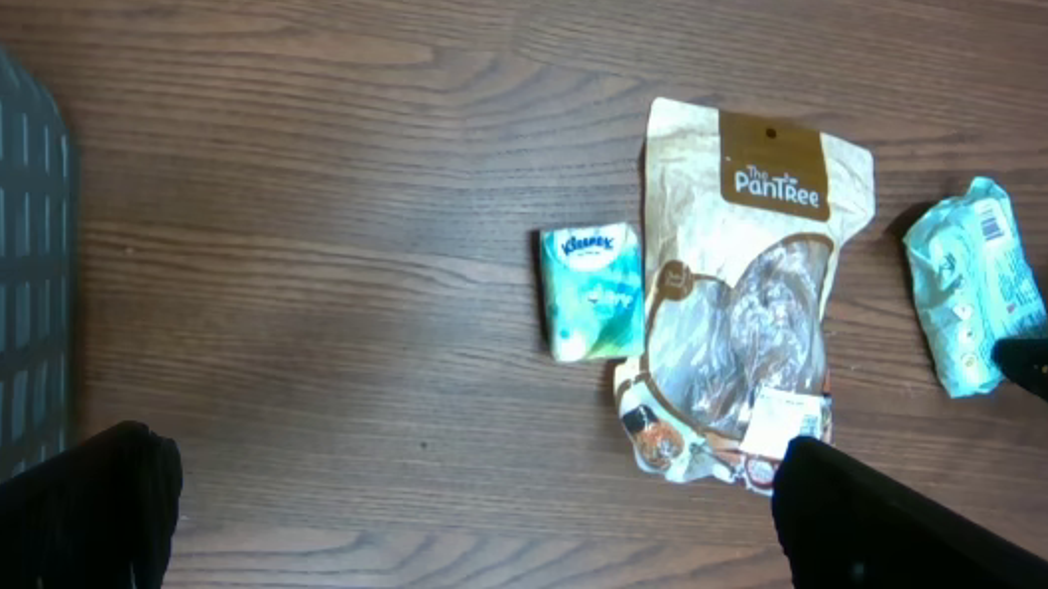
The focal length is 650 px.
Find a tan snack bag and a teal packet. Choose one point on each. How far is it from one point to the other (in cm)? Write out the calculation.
Tan snack bag: pixel (759, 185), depth ~ 38.3 cm
Teal packet: pixel (979, 304), depth ~ 39.8 cm
Gap across the image ~ 16.3 cm
Depth gap = 39.8 - 38.3 = 1.5 cm
Total distance = sqrt(gap across the image**2 + depth gap**2) = sqrt(16.3**2 + 1.5**2) = 16.4 cm
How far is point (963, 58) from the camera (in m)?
0.436
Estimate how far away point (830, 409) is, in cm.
38.6
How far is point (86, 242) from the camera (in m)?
0.353
